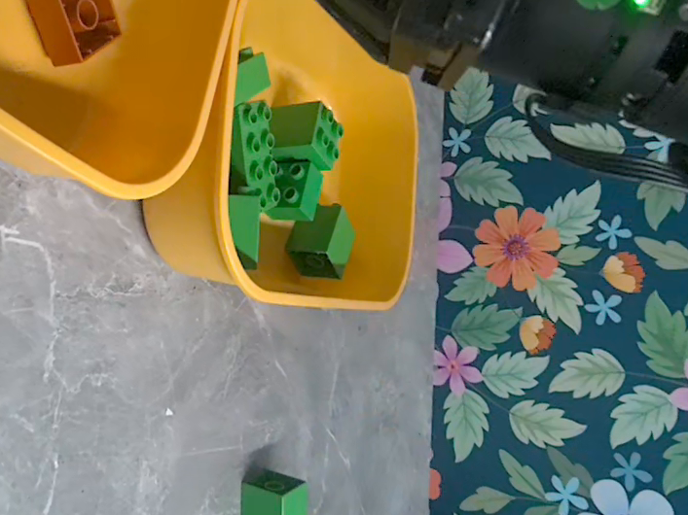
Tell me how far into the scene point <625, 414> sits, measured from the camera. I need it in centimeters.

76.0 centimeters

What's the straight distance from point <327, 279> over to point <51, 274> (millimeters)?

239 millimeters

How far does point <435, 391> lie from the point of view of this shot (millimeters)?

832 millimeters

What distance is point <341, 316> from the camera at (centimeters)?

56.2 centimeters

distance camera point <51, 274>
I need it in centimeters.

28.3 centimeters

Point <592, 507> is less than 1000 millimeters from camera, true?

Yes

